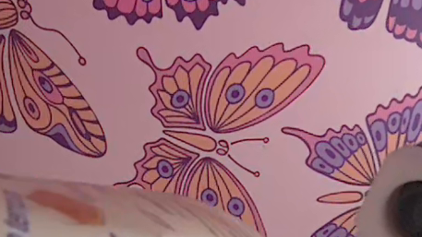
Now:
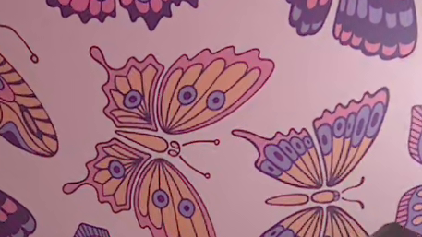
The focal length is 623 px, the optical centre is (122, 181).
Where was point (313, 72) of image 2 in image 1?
[366, 67]
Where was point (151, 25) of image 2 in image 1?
[198, 24]
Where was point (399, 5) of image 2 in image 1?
out of view
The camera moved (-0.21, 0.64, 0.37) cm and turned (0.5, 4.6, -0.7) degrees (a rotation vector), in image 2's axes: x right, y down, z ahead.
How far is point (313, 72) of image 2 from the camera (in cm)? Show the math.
In image 1: (366, 67)
Lens distortion: small, but non-square pixels can throw off triangulation
Estimated depth ~ 67.6 cm
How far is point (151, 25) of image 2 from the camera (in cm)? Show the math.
In image 1: (198, 24)
Lens distortion: small, but non-square pixels can throw off triangulation
Estimated depth ~ 65.5 cm
